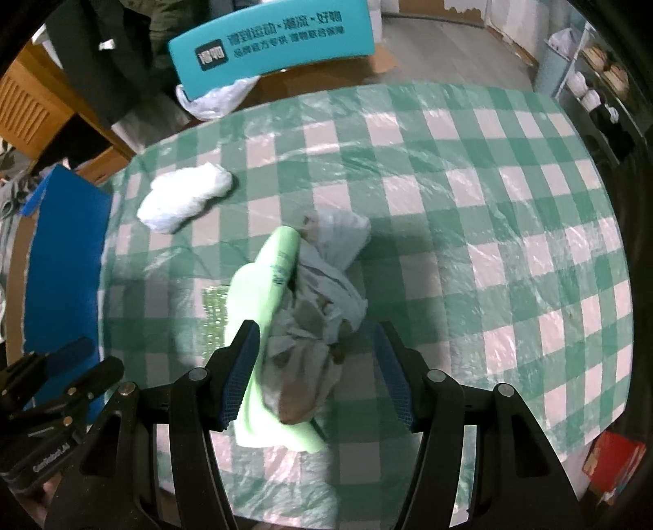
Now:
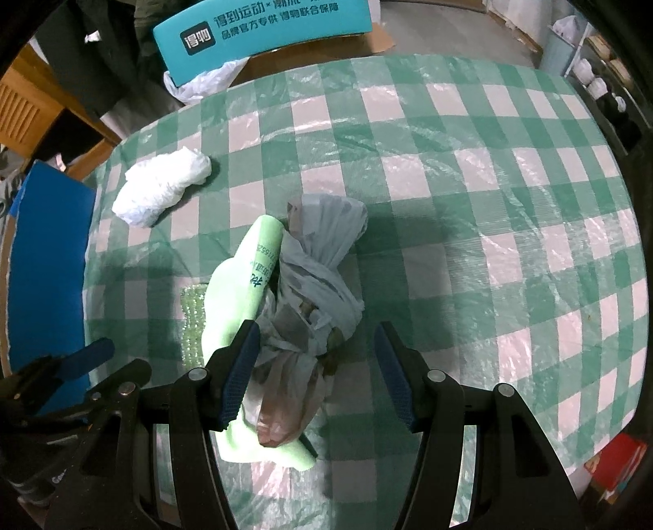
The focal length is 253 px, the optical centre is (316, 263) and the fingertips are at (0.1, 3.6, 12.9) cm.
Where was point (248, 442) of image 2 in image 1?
[265, 424]
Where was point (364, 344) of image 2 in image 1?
[367, 338]
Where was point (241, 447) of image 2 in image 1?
[256, 431]
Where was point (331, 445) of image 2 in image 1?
[339, 429]
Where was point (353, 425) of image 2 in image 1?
[359, 410]
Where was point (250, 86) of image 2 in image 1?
[266, 109]
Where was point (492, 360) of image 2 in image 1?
[479, 353]
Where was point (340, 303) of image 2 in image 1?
[350, 300]
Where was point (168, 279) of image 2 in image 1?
[190, 281]
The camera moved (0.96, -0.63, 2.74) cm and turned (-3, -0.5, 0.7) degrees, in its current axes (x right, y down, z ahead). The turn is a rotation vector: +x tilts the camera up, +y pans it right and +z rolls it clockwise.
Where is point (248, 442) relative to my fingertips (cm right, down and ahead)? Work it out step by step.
In image 1: (265, 424)
Lens distortion: too large to triangulate
Depth by eye ~ 12.7 cm
Right of the camera ~ -4.3 cm
Down from the camera ~ 11.4 cm
Offset = (right, down, depth) - fingertips = (-4.3, 11.4, 12.7) - (0.1, 3.6, 12.9) = (-4.4, 7.8, -0.2) cm
Between the fingers? no
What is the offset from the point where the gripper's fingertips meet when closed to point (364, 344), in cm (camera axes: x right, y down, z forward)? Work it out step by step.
In image 1: (367, 338)
Lens distortion: small
Corrected for the turn = (367, 338) rotated by (3, 0.5, -0.7) degrees = (369, 323)
Shift in y = 323 - 344 = -21 px
Pixels from centre = 323 - 263 = 60 px
Depth = (focal length * move down - pixels from centre * move ahead) / shift = (253 * (-0.63) - 60 * 2.74) / (-21) = (-159.39 - 164.4) / (-21) = -323.79 / (-21) = 15.4 cm
Right of the camera ~ 3.1 cm
Down from the camera ~ 5.2 cm
Offset = (right, down, depth) - fingertips = (3.1, 5.2, 15.4) - (0.1, 3.6, 12.9) = (3.0, 1.6, 2.5) cm
Between the fingers? no
